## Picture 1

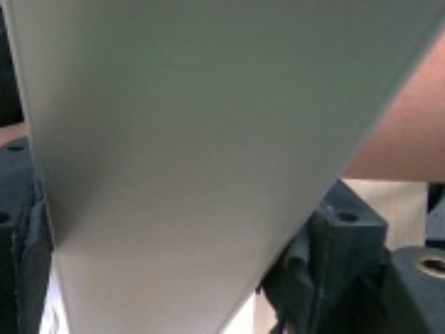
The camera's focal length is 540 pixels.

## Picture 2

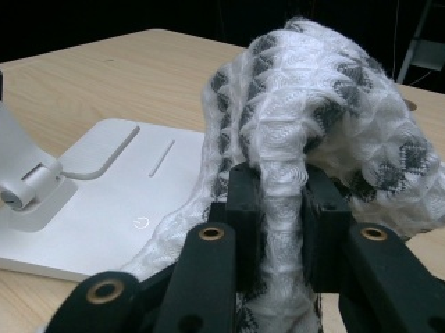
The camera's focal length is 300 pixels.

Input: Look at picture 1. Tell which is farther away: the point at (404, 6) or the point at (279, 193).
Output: The point at (279, 193)
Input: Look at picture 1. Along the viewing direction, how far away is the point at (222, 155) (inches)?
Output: 2.7 inches
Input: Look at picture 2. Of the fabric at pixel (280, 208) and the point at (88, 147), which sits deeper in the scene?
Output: The point at (88, 147)
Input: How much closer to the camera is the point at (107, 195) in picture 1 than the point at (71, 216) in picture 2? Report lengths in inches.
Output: 5.4 inches
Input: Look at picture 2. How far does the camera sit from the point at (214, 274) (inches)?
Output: 2.2 inches
